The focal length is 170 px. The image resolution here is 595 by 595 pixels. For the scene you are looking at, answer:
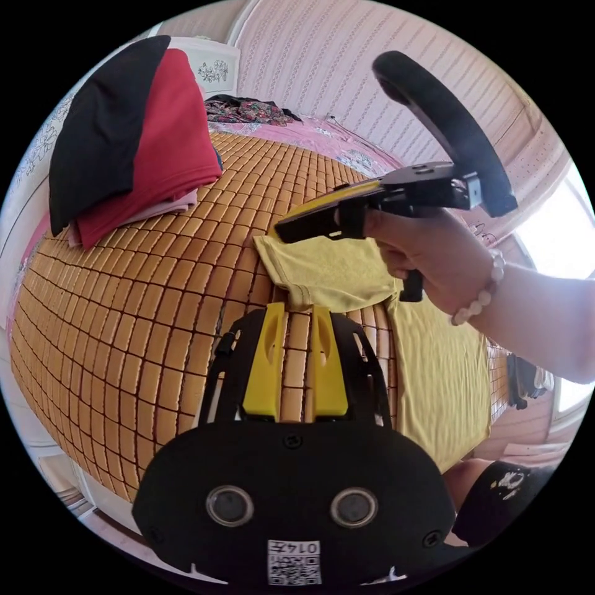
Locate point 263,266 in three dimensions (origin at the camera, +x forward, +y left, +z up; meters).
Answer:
(0.284, 0.060, 0.063)

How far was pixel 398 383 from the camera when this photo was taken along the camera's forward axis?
28.5 cm

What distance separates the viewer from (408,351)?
0.333 meters

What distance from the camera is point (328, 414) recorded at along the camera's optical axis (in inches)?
2.36

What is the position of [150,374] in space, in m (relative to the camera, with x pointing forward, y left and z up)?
(0.178, 0.207, -0.098)

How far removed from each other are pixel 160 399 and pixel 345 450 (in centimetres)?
25.1

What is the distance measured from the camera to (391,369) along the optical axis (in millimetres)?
298

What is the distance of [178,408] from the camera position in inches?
6.79

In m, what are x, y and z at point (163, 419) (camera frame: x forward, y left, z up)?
(0.156, 0.179, -0.153)

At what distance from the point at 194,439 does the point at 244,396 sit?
0.087ft

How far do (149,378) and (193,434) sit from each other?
0.222 m

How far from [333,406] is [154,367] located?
0.830 feet

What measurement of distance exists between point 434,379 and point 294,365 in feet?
1.128

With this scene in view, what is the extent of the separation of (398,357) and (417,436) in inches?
6.59

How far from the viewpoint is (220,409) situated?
0.058m

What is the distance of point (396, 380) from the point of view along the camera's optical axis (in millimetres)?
289

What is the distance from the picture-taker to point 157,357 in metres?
0.191

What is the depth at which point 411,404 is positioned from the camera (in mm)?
264
